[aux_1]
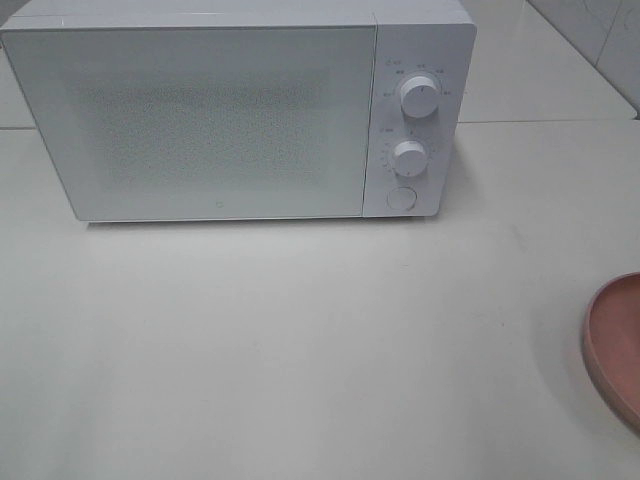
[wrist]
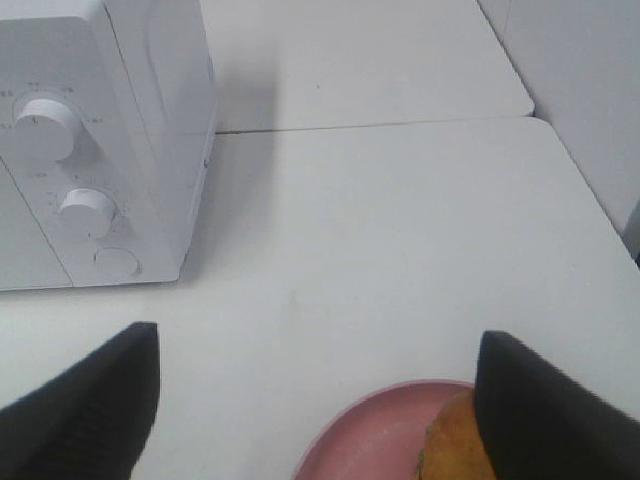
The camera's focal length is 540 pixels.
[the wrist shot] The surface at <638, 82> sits 45.8 cm from the camera.
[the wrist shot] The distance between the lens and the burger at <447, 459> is 28.6 cm.
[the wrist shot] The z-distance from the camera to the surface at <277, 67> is 74.5 cm.
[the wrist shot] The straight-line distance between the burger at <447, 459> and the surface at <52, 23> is 32.4 cm.
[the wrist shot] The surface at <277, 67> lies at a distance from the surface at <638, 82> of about 45.1 cm.
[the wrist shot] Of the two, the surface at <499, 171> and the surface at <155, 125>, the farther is the surface at <499, 171>.
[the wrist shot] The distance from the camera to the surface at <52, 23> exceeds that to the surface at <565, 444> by 21.4 cm.
